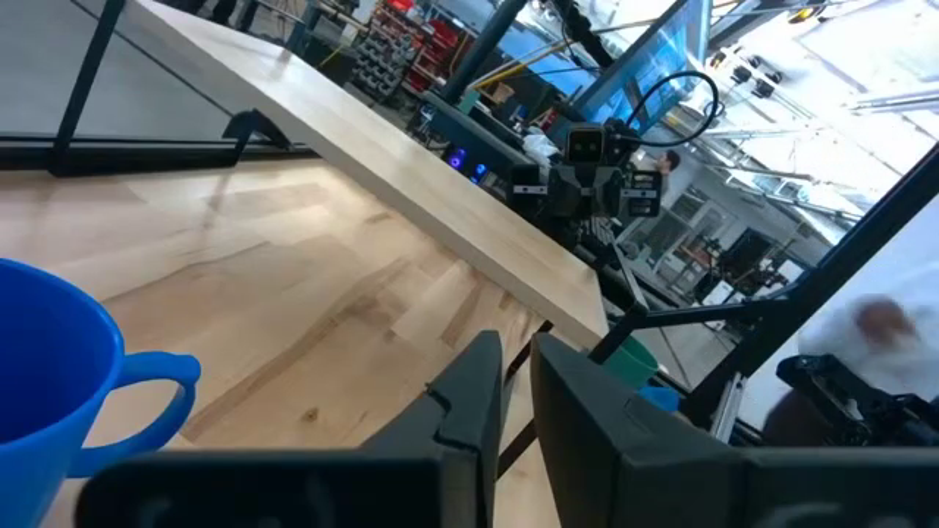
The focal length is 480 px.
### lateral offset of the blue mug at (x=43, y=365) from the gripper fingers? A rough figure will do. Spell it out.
left one hundred seventy-four millimetres

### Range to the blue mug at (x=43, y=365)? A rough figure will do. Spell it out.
one hundred seventy-eight millimetres

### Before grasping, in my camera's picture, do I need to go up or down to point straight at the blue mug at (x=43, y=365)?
down

